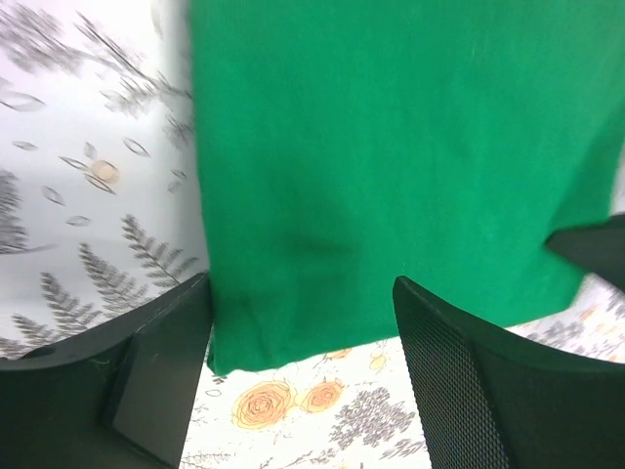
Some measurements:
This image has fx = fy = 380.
the green cloth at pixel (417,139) L/R of the gripper: Right.
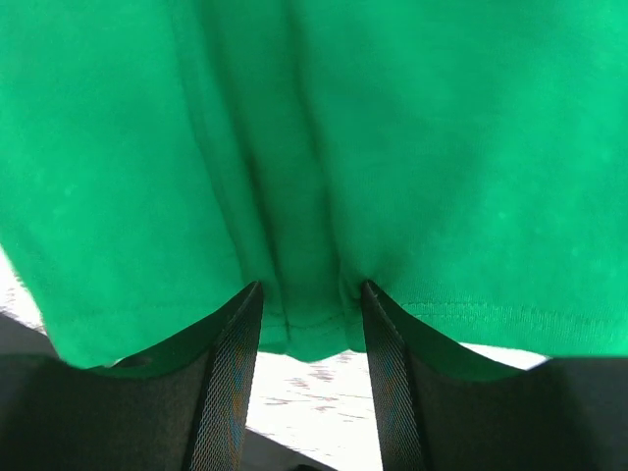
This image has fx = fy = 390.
the green cloth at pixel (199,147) L/R of the gripper: Left.
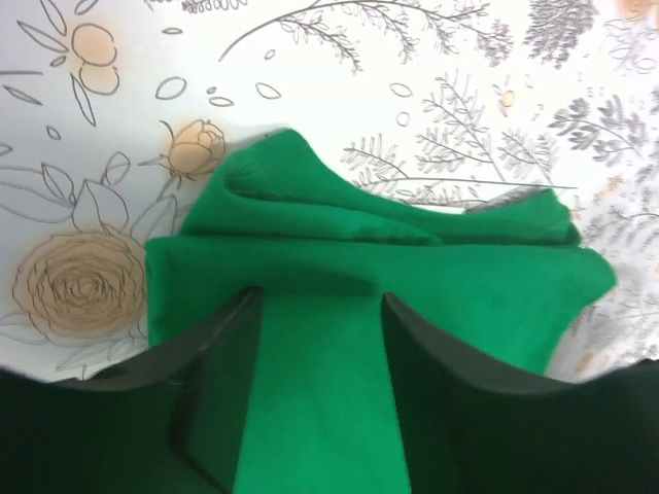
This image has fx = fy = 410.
the green cloth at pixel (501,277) L/R of the gripper: Right.
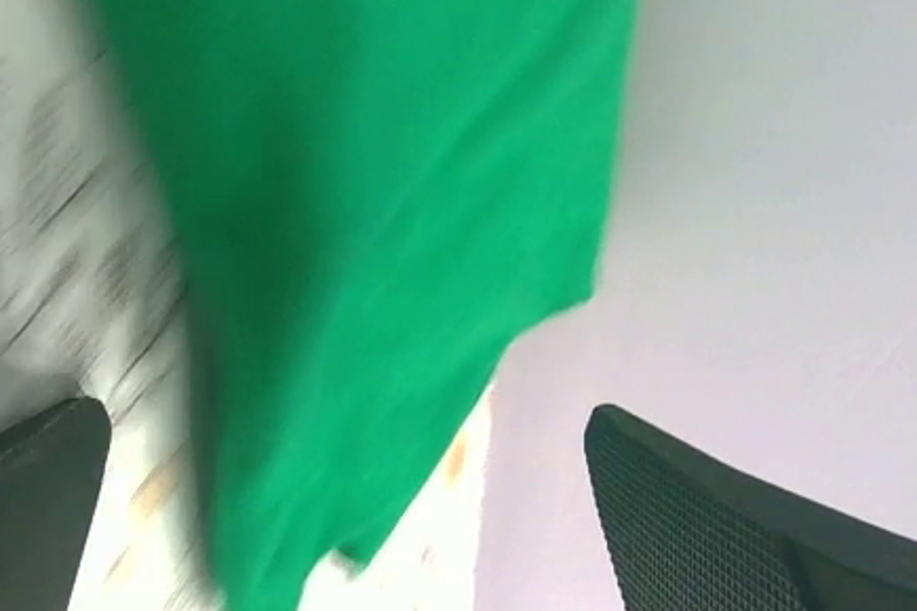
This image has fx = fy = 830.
the green cloth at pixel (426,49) L/R of the gripper: Right.
